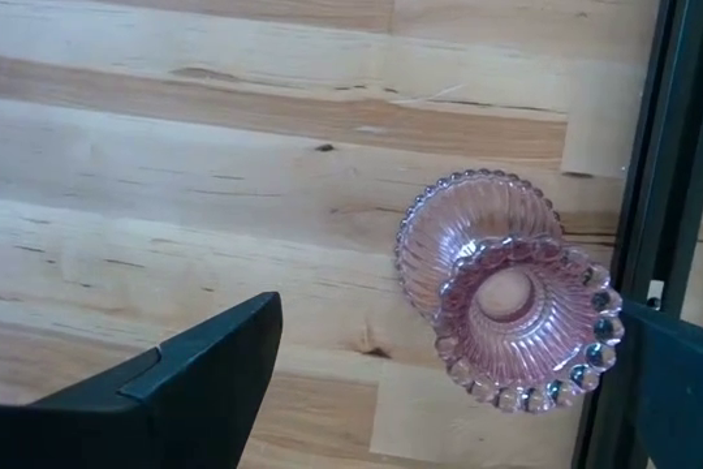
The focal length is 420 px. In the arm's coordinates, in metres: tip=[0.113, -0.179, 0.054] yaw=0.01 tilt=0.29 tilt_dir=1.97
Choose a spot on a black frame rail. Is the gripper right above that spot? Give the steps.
Black frame rail: at (699, 25)
Spot straight below the gripper: (445, 265)
Error right in the picture ~ 0.084 m
Error up in the picture ~ 0.085 m
Picture right, in the arm's axes = (cos(yaw), sin(yaw)) = (cos(0.01), sin(0.01)) = (1.000, 0.010)
Picture up, in the arm's axes = (-sin(yaw), cos(yaw)) = (-0.010, 1.000)
Move = error right * picture right + error up * picture up = 0.084 * (1.000, 0.010) + 0.085 * (-0.010, 1.000) = (0.083, 0.086) m
Goal = tip + move = (0.113, -0.179) + (0.083, 0.086) = (0.196, -0.093) m
Distance to move = sqrt(0.083**2 + 0.086**2) = 0.120 m
Lined up (within 0.02 m)? 0.120 >= 0.02, so no
